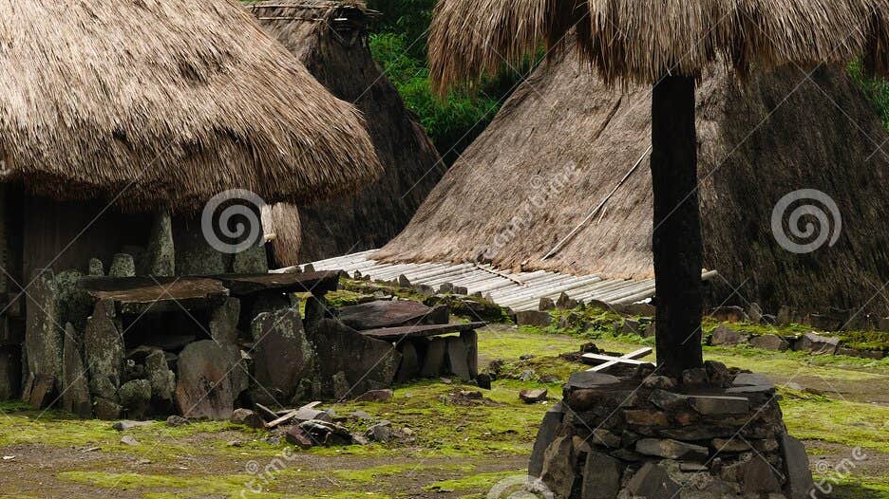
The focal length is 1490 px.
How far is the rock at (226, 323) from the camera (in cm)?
1084.4
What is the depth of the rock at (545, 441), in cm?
781.2
